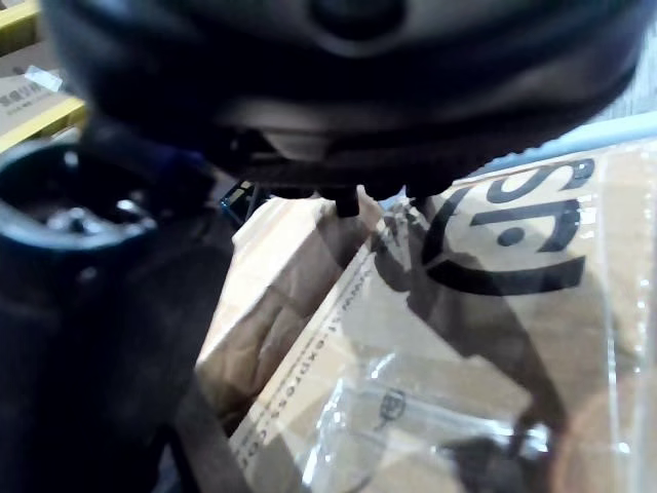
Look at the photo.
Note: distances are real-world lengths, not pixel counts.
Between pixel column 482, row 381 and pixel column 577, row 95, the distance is 8.4 cm.
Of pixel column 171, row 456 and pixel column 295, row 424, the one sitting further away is pixel column 295, row 424.
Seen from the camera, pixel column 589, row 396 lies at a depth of 8.6 cm.
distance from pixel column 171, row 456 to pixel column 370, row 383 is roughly 6.9 cm
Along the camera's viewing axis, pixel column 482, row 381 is 10.1 cm out.
